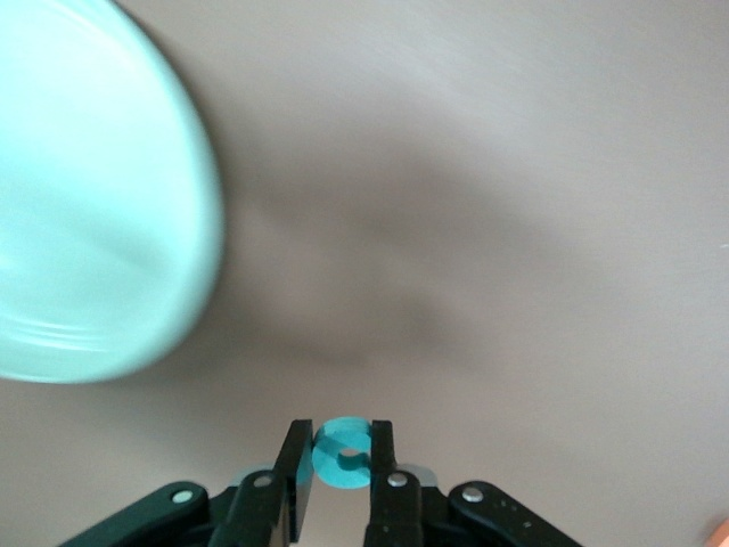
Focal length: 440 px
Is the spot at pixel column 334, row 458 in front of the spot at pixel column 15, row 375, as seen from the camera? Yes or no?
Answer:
Yes.
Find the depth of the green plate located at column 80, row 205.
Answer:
21.3 centimeters.
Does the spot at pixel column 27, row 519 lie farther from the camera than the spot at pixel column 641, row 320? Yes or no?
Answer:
Yes.
